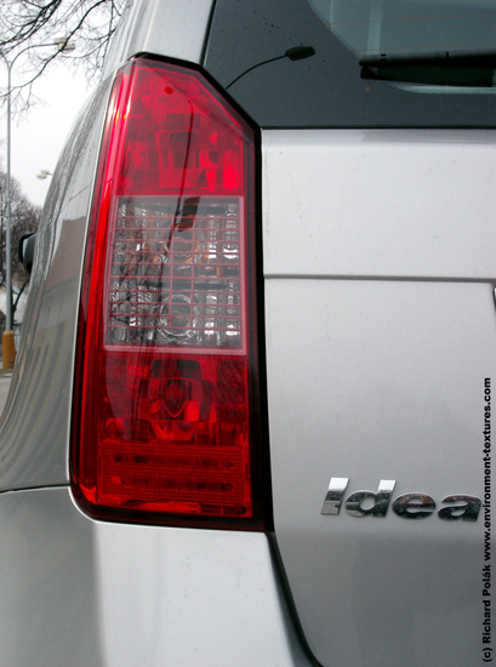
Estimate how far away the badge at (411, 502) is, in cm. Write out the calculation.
Opposite edges: (325, 496), (482, 504)
Real size ≈ 14.5 cm
Apparent size = √((482 − 325)² + (504 − 496)²) = 157 px
Focal length ≈ 1420 px
Distance from the camera = focal length × real size / apparent size = 1420 × 14.5 / 157 = 131.1 cm
